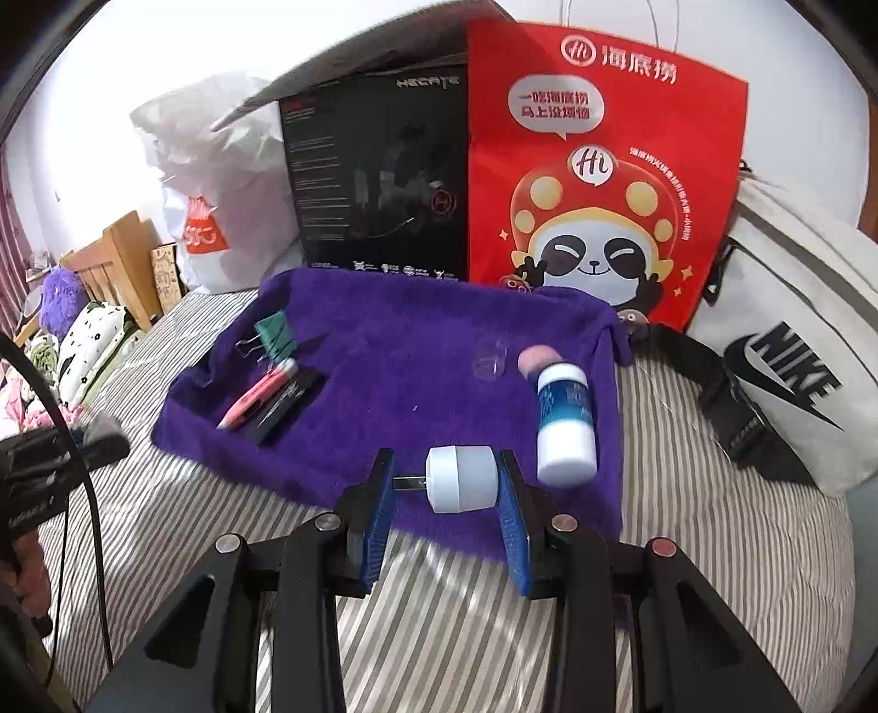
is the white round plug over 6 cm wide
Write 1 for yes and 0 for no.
0
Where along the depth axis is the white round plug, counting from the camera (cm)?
10.2 cm.
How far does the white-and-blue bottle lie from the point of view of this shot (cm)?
18.7 cm.
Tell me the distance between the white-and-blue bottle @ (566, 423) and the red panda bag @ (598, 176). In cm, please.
19.1 cm.
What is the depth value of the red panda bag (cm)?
21.2 cm.
